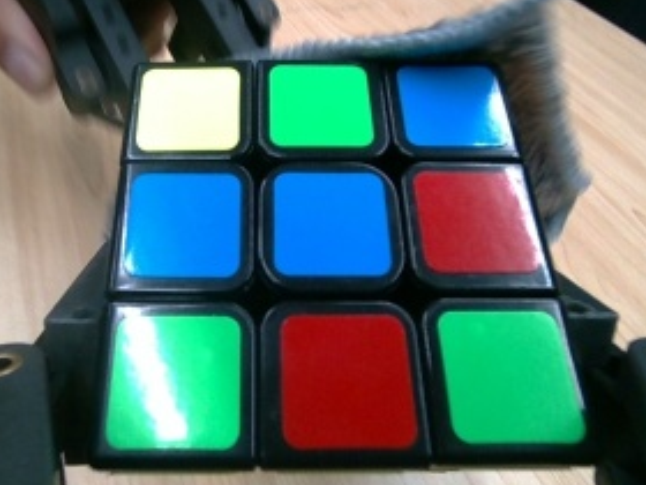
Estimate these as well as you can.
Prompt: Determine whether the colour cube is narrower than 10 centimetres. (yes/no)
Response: yes

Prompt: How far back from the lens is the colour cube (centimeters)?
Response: Seen from the camera, the colour cube lies at a depth of 6.7 centimetres.

